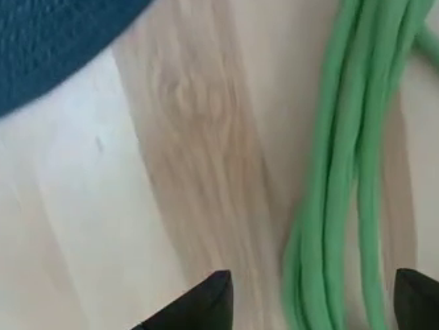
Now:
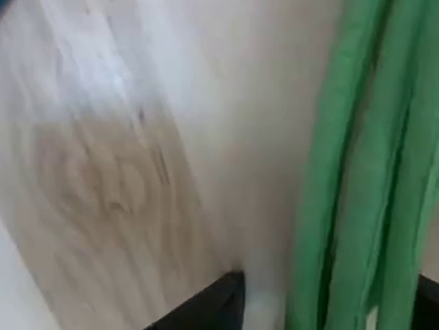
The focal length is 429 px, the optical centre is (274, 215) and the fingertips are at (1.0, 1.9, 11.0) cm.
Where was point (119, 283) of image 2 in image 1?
[199, 170]
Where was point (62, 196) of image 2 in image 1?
[172, 108]
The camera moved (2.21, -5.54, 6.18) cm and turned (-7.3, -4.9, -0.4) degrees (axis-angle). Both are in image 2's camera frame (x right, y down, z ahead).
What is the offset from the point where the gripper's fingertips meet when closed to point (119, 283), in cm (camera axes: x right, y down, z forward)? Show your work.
In image 1: (199, 170)
Lens distortion: small
With the camera's turn undone = (199, 170) rotated by (7.3, 4.9, 0.4) degrees = (236, 114)
Disparity in y = 114 - 283 = -169 px
Pixels from centre = 114 - 215 = -101 px
Depth = (focal length × move down - pixels from centre × move ahead) / disparity = (429 × (-5.54) - (-101) × 6.18) / (-169) = (-2376.66 - (-624.18)) / (-169) = -1752.48 / (-169) = 10.4 cm
Right of the camera = (x - centre x) × depth / focal length = (119 - 274) × 10.4 / 429 = -3.8 cm
Down from the camera = (y - centre y) × depth / focal length = (283 - 215) × 10.4 / 429 = 1.6 cm
From the fingertips = (right, down, depth) - fingertips = (-3.8, 1.6, 10.4) - (1.0, 1.9, 11.0) = (-4.8, -0.3, -0.6) cm
Is that point where the fingertips would close? maybe
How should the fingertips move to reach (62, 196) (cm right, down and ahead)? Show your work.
In image 1: (172, 108)
Lens distortion: small
With the camera's turn undone = (172, 108) rotated by (7.3, 4.9, 0.4) degrees = (208, 49)
Disparity in y = 49 - 196 = -147 px
Pixels from centre = 49 - 215 = -166 px
Depth = (focal length × move down - pixels from centre × move ahead) / disparity = (429 × (-5.54) - (-166) × 6.18) / (-147) = (-2376.66 - (-1025.88)) / (-147) = -1350.78 / (-147) = 9.2 cm
Right of the camera = (x - centre x) × depth / focal length = (62 - 274) × 9.2 / 429 = -4.5 cm
Down from the camera = (y - centre y) × depth / focal length = (196 - 215) × 9.2 / 429 = -0.4 cm
From the fingertips = (right, down, depth) - fingertips = (-4.5, -0.4, 9.2) - (1.0, 1.9, 11.0) = (-5.5, -2.3, -1.8) cm
Is that point where the fingertips would close? no
